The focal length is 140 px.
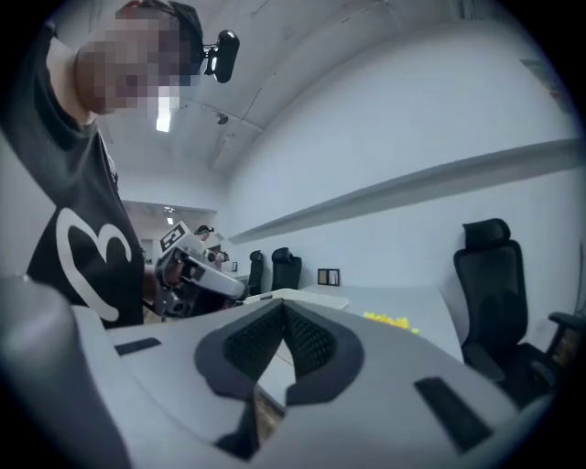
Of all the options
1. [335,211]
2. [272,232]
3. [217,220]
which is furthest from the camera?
[217,220]

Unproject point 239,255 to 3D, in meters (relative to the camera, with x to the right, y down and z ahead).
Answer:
(-0.964, 0.423, 2.623)

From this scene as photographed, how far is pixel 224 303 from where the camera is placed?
0.171 meters

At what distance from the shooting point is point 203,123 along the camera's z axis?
1.644 m

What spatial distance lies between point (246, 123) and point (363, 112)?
62.20 inches

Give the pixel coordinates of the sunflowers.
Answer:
(389, 319)

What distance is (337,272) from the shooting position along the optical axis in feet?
3.693

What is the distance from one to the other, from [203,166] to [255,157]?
1478 millimetres

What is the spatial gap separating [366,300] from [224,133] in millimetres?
2842

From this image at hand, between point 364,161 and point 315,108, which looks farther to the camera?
point 315,108

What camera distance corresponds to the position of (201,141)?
202.7 cm

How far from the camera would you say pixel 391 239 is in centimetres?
83.5

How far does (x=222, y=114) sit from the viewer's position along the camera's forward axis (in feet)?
4.493

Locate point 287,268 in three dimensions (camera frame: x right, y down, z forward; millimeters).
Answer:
(-16, 364, 1403)

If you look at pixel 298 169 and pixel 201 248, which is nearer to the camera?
pixel 201 248

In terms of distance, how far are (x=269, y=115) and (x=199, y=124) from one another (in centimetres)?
115.6

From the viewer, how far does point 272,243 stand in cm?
184.1

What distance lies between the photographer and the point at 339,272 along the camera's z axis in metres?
1.124
